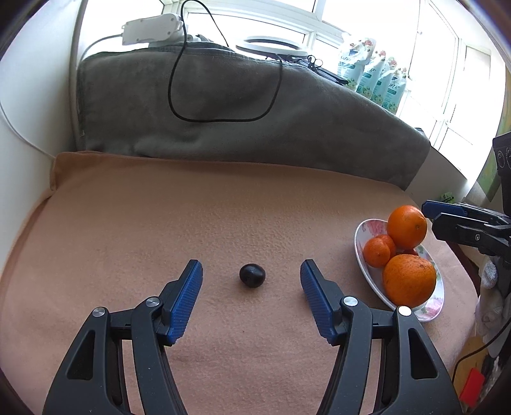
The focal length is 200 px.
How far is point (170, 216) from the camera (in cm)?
22.2
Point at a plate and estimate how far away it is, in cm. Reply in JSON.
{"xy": [369, 228], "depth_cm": 25.2}
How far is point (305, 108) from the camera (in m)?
0.275
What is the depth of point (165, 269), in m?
0.171
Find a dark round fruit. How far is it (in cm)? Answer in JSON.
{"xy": [252, 274], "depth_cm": 17.2}
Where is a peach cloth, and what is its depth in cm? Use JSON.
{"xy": [119, 226], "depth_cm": 19.2}
